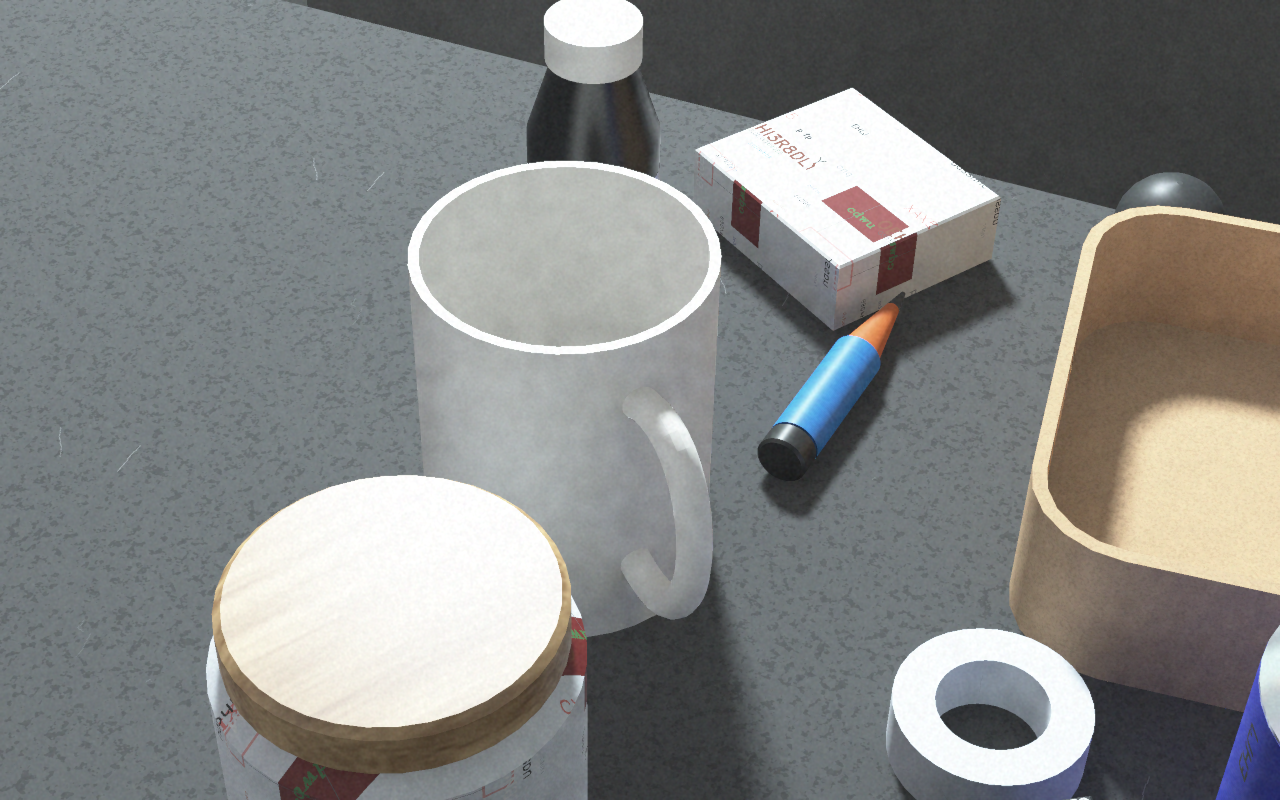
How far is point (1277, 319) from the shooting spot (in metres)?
0.710

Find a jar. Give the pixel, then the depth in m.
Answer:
(399, 651), 0.451 m

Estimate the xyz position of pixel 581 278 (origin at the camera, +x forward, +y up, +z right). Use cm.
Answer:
(63.3, 3.7, -1.8)

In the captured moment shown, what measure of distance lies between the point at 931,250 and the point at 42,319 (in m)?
0.310

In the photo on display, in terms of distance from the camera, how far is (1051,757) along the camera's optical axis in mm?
563

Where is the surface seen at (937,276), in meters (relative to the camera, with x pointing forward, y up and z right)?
(0.741, 0.044, 0.106)

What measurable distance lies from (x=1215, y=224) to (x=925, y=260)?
99 mm

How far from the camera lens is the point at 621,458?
22.56 inches

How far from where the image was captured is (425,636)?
454 millimetres

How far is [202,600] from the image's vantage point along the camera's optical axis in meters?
0.627

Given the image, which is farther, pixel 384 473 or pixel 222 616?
pixel 384 473

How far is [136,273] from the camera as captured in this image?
74.3 cm

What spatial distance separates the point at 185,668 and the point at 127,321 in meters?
0.163

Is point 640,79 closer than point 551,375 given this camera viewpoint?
No

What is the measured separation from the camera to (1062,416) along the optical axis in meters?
0.689

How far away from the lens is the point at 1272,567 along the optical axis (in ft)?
2.096

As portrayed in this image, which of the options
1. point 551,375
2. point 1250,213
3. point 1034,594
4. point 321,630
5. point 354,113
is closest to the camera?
point 321,630

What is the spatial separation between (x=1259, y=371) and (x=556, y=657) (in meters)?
0.346
